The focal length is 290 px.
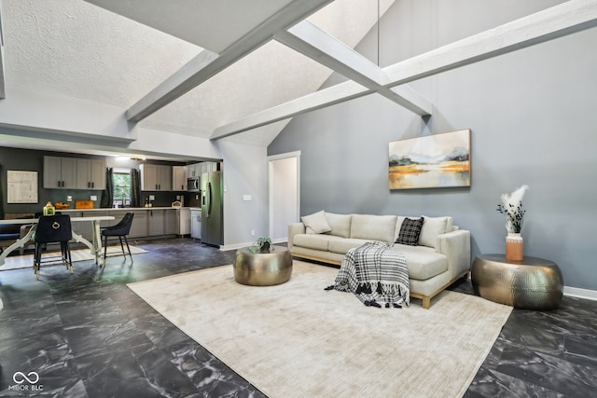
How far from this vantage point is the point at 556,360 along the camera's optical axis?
1.96 meters

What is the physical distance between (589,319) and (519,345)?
43.9 inches

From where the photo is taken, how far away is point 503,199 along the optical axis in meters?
3.58

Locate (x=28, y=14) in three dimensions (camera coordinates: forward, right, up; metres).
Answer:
(2.95, -2.79, 1.91)

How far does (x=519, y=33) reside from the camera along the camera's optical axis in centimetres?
247

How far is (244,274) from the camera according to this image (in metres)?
3.62

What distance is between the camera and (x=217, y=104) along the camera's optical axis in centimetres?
527

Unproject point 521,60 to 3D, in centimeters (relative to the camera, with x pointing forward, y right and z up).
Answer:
(364, 284, 177)

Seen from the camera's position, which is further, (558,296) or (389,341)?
(558,296)

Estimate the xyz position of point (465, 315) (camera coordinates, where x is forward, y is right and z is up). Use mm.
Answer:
(2729, 1590, -1113)

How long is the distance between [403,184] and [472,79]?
174cm

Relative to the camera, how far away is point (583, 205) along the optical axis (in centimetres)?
322

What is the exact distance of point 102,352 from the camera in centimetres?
210

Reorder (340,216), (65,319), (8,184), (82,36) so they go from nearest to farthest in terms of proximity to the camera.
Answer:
(65,319), (82,36), (340,216), (8,184)

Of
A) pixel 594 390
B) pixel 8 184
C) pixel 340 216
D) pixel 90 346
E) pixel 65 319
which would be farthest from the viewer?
pixel 8 184

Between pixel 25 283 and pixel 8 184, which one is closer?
pixel 25 283

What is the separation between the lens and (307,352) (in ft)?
6.81

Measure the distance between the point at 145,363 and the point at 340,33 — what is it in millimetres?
5573

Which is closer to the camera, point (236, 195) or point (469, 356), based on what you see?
point (469, 356)

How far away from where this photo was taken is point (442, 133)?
14.0 feet

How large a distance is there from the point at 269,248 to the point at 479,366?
8.31 ft

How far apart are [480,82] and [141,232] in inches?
320

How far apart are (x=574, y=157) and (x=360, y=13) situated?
395 cm
